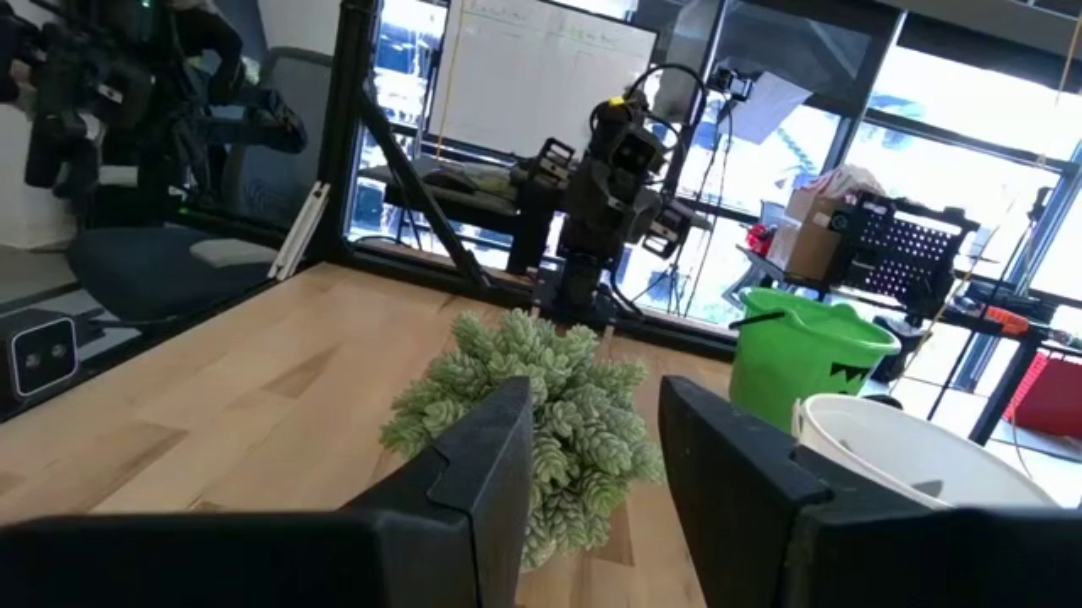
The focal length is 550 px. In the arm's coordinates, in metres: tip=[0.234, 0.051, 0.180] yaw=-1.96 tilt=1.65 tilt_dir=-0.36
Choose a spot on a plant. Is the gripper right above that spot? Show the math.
Plant: pixel (595, 450)
Going straight down, the gripper lands: below the image
Error right in the image ~ 0.035 m
Error up in the image ~ 0.142 m
Image right, in the arm's axes = (cos(yaw), sin(yaw)) = (cos(-1.96), sin(-1.96)) = (-0.379, -0.925)
Image up, in the arm's axes = (-sin(yaw), cos(yaw)) = (0.925, -0.379)
Move = error right * image right + error up * image up = 0.035 * (-0.379, -0.925) + 0.142 * (0.925, -0.379) = (0.118, -0.086) m
Goal = tip + move = (0.234, 0.051) + (0.118, -0.086) = (0.352, -0.035) m
Length of the move = sqrt(0.118**2 + (-0.086)**2) = 0.146 m
Lined up (within 0.02 m)? 0.146 >= 0.02, so no
